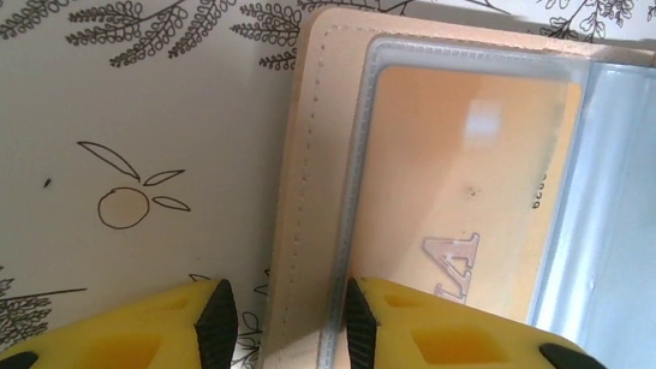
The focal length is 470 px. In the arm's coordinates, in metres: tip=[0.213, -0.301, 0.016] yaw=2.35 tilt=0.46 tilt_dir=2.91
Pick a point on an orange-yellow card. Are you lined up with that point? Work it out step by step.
Orange-yellow card: pixel (454, 164)
Spot straight below the gripper: (287, 298)
Offset right in the picture ≈ 0.040 m
Offset up in the picture ≈ 0.024 m
Picture right, in the arm's axes = (cos(yaw), sin(yaw)) = (cos(2.35), sin(2.35)) = (-0.703, 0.711)
Picture up, in the arm's axes = (-sin(yaw), cos(yaw)) = (-0.711, -0.703)
Move = offset right · picture right + offset up · picture up = 0.040 · (-0.703, 0.711) + 0.024 · (-0.711, -0.703) = (-0.045, 0.012) m
Target = tip + move = (0.213, -0.301) + (-0.045, 0.012) = (0.168, -0.289) m
Distance to move = √((-0.045)² + 0.012²) = 0.047 m
Lined up (within 0.02 m)? 0.047 ≥ 0.02, so no
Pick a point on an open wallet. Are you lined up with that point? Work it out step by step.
Open wallet: pixel (297, 200)
Spot straight below the gripper: (287, 298)
Offset right in the picture ≈ 0.002 m
Offset up in the picture ≈ 0.022 m
Picture right, in the arm's axes = (cos(yaw), sin(yaw)) = (cos(2.35), sin(2.35)) = (-0.703, 0.711)
Picture up, in the arm's axes = (-sin(yaw), cos(yaw)) = (-0.711, -0.703)
Move = offset right · picture right + offset up · picture up = 0.002 · (-0.703, 0.711) + 0.022 · (-0.711, -0.703) = (-0.017, -0.014) m
Target = tip + move = (0.213, -0.301) + (-0.017, -0.014) = (0.196, -0.315) m
Distance to move = √((-0.017)² + (-0.014)²) = 0.022 m
Lined up (within 0.02 m)? 0.022 ≥ 0.02, so no
